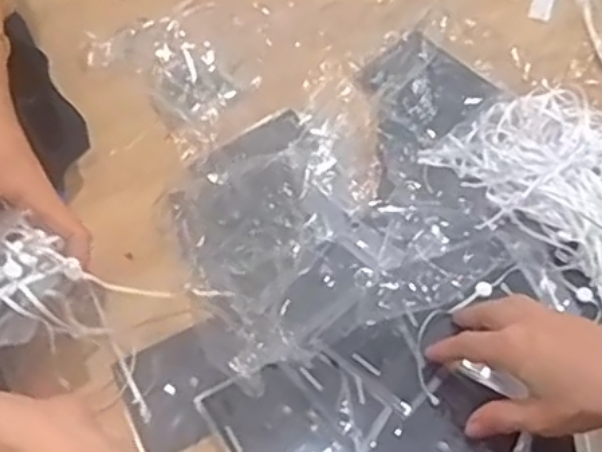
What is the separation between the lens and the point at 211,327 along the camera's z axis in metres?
0.58

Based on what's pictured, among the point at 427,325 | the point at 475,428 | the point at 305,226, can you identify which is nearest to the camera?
the point at 475,428

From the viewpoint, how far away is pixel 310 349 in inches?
21.78

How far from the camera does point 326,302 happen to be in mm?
562

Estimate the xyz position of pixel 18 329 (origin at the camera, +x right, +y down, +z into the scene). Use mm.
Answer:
(-171, 63, 505)

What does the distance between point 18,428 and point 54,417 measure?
0.72 inches

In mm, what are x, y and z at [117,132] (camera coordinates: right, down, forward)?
(-147, -75, 671)

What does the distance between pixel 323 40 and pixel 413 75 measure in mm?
81

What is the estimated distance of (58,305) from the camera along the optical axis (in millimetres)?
536

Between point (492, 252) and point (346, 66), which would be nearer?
point (492, 252)

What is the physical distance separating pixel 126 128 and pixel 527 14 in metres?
0.36

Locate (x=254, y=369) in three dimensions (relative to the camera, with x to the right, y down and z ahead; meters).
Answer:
(-0.032, 0.099, 0.558)

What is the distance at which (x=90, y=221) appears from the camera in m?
0.64

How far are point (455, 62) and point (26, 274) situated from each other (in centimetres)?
37.7

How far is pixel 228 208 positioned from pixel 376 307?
0.465 feet

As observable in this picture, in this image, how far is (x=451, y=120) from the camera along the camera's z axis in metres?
0.64

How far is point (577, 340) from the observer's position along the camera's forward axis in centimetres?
44.7

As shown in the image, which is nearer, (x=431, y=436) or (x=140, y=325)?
(x=431, y=436)

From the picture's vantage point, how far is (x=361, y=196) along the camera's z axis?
62.0 cm

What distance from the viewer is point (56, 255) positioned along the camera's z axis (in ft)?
1.81

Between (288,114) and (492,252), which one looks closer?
(492,252)

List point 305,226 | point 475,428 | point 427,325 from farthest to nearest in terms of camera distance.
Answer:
point 305,226, point 427,325, point 475,428

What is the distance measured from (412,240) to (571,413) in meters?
0.20
